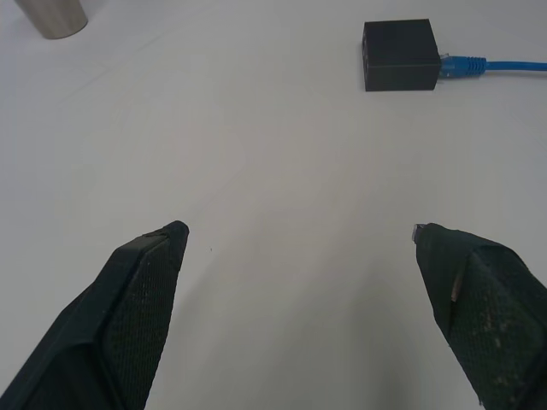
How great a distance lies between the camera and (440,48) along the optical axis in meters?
0.236

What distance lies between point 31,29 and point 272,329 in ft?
1.281

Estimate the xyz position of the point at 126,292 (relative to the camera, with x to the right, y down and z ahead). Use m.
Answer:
(-0.028, 0.016, 0.064)

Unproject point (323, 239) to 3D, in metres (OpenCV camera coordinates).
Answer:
(0.024, 0.016, 0.164)

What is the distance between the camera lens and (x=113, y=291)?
2.46 inches

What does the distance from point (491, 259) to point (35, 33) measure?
42.7 centimetres

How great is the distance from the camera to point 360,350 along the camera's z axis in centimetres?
12.4

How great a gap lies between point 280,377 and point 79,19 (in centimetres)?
37.4

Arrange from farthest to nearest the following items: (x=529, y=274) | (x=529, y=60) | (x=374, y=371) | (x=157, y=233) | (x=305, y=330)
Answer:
(x=529, y=60)
(x=305, y=330)
(x=374, y=371)
(x=157, y=233)
(x=529, y=274)

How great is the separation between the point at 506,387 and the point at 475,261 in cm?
2.4

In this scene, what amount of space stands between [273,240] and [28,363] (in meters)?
0.120

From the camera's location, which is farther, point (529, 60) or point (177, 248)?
point (529, 60)

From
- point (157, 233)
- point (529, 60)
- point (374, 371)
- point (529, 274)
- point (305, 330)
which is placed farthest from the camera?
point (529, 60)

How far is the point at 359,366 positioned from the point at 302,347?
0.076 ft

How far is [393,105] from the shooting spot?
211 mm

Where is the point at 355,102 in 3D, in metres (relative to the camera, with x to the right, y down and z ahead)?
(0.053, -0.067, 0.216)

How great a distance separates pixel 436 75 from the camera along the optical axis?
0.203 m

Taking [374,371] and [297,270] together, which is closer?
[374,371]

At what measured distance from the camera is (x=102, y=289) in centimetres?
6.4

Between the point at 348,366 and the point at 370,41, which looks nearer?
the point at 348,366

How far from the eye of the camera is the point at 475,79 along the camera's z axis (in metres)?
0.213

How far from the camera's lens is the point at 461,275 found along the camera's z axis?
0.074 meters

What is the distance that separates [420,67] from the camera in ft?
0.656
